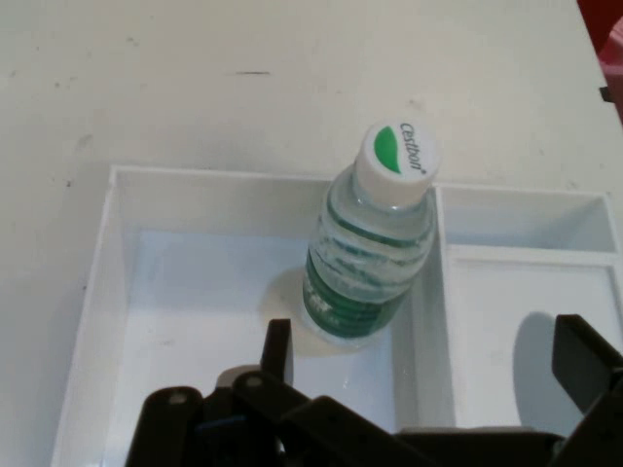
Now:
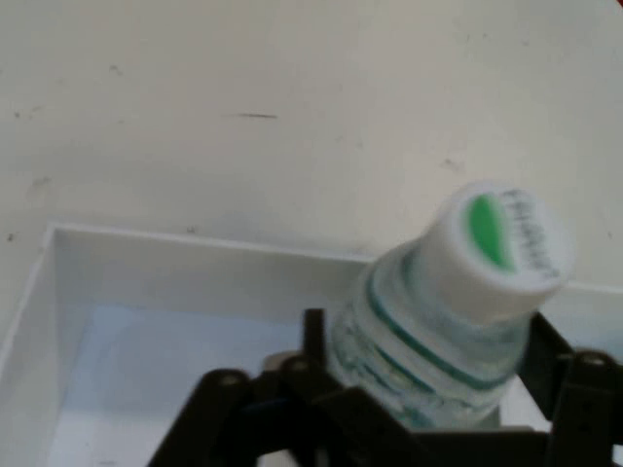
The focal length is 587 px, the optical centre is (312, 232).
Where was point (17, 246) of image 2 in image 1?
[75, 191]
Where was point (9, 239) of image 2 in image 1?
[68, 186]
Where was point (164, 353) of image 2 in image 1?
[199, 264]
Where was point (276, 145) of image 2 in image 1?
[271, 97]
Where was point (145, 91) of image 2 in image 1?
[158, 57]
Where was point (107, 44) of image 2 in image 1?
[120, 17]
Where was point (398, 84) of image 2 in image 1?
[369, 37]
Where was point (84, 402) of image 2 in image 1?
[144, 301]
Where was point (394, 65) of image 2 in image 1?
[365, 20]
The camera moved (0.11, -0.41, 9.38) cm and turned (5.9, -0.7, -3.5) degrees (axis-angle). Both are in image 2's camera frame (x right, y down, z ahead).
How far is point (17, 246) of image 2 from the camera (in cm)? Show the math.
In image 1: (75, 191)
Lens distortion: small
With the camera's turn undone = (75, 191) rotated by (-5.9, 0.7, 3.5) degrees = (85, 237)
Shift in x = 85 - 17 = 68 px
Pixels from centre = 85 - 312 = -227 px
Depth = (focal length * move right - pixels from centre * move ahead) / shift = (587 * 0.11 - (-227) * 9.38) / 68 = (64.57 - (-2129.26)) / 68 = 2193.83 / 68 = 32.3 cm
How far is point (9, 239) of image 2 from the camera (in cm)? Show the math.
In image 1: (68, 186)
Lens distortion: small
With the camera's turn undone = (68, 186) rotated by (-5.9, 0.7, 3.5) degrees = (79, 232)
Shift in x = 79 - 9 = 70 px
Pixels from centre = 79 - 312 = -233 px
Depth = (focal length * move right - pixels from centre * move ahead) / shift = (587 * 0.11 - (-233) * 9.38) / 70 = (64.57 - (-2185.54)) / 70 = 2250.11 / 70 = 32.1 cm
